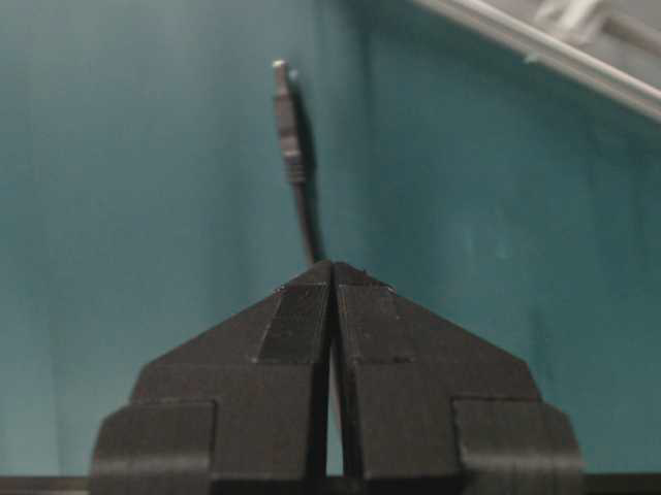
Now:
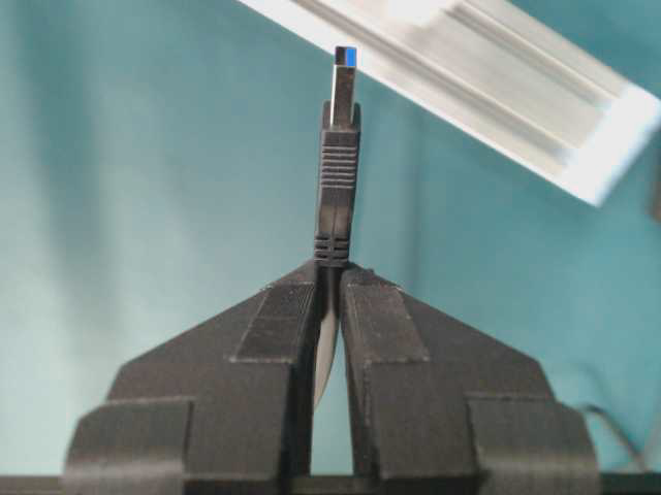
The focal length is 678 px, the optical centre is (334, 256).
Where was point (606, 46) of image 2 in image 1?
out of view
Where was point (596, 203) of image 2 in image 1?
out of view
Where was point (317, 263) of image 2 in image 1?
moved
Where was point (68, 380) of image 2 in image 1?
out of view
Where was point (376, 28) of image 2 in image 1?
out of view
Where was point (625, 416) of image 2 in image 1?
out of view
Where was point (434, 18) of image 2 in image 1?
out of view
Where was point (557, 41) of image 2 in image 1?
out of view
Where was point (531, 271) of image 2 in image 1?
out of view
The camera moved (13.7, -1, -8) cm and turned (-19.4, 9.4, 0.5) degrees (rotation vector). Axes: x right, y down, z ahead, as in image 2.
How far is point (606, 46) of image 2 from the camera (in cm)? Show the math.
In image 1: out of view, so can't triangulate
Depth by eye ≈ 35.2 cm
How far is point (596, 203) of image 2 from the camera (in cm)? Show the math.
In image 1: out of view, so can't triangulate
Depth by eye ≈ 38.4 cm
